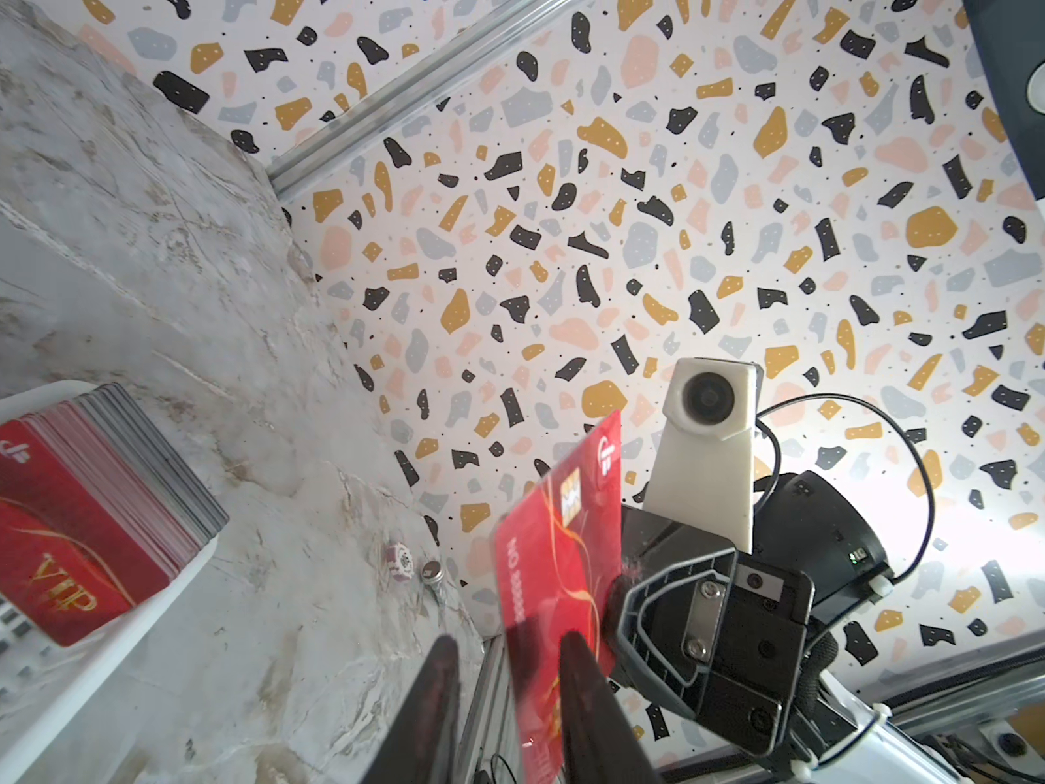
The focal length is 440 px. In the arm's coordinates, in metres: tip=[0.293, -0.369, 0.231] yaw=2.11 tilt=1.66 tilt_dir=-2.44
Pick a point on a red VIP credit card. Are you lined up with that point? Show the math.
Red VIP credit card: at (558, 537)
Where the gripper would land, going straight down: (509, 657)
Error right in the image ≈ -0.014 m (measured parallel to the ground, though from here the point appears right of the landing spot)
Error up in the image ≈ 0.007 m
Image right, in the arm's axes = (cos(yaw), sin(yaw)) = (cos(2.11), sin(2.11)) = (-0.513, 0.858)
Image up, in the arm's axes = (-sin(yaw), cos(yaw)) = (-0.858, -0.513)
Move = error right × image right + error up × image up = -0.014 × (-0.513, 0.858) + 0.007 × (-0.858, -0.513) = (0.001, -0.016) m
Target = tip + move = (0.293, -0.369) + (0.001, -0.016) = (0.294, -0.385) m
Length of the move = √(0.001² + (-0.016)²) = 0.016 m
Lined up (within 0.02 m)? 0.016 < 0.02, so yes
